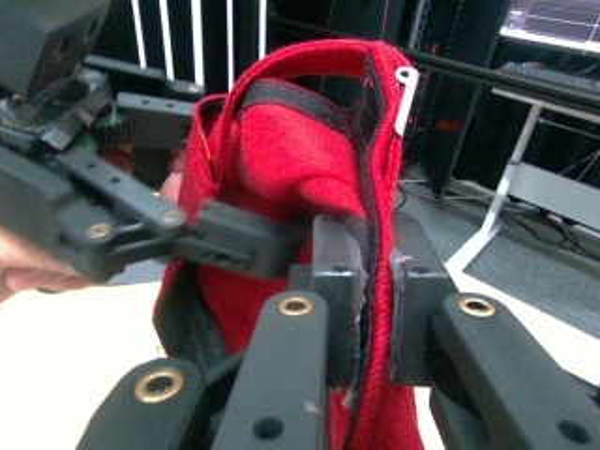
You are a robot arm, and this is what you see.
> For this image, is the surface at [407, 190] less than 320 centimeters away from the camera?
yes
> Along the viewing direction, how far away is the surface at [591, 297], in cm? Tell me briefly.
Approximately 156 centimeters.
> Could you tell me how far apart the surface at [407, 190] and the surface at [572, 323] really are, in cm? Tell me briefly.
100 centimeters or so.
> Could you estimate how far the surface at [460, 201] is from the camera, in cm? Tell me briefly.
That's 213 centimeters.
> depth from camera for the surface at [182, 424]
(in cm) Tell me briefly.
It's roughly 5 centimeters from the lens.
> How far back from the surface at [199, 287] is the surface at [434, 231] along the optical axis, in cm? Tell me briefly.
The surface at [434, 231] is 168 centimeters farther back.
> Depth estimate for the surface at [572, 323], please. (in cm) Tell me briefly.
Depth: 143 centimeters.
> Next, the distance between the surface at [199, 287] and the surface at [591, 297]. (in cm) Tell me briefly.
My estimate is 186 centimeters.
